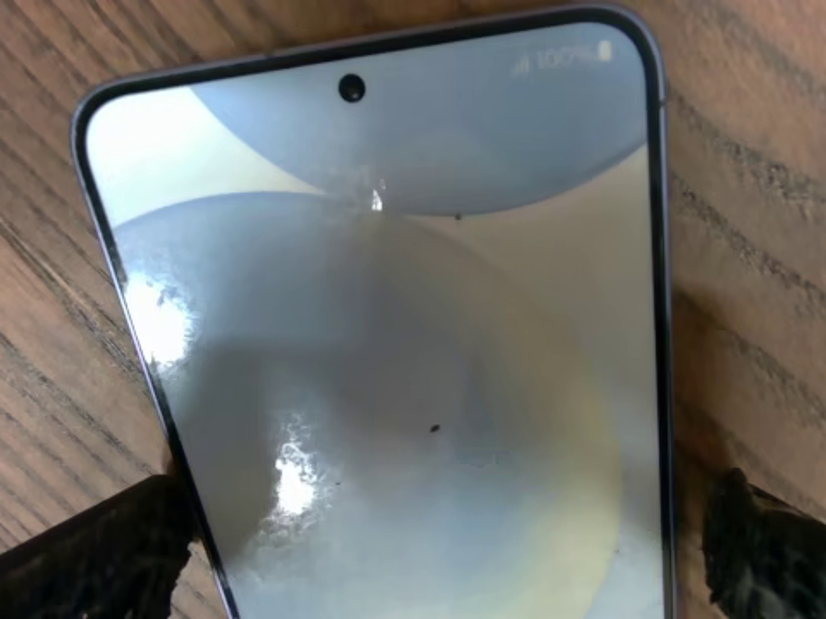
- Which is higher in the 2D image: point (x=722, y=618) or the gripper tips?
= the gripper tips
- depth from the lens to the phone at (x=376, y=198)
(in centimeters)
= 7.7
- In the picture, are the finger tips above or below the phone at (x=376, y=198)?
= below
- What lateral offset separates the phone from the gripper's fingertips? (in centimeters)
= left 1.0
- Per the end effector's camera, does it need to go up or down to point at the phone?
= up
